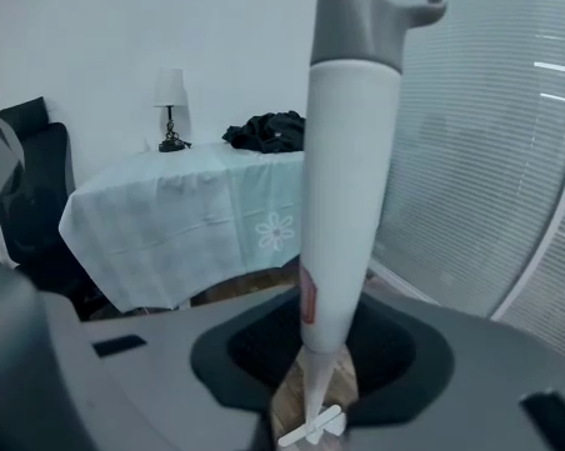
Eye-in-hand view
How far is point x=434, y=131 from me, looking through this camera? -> 21.9 in.
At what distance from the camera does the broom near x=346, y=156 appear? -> 1.8 in.
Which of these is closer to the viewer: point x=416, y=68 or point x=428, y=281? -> Point x=416, y=68.
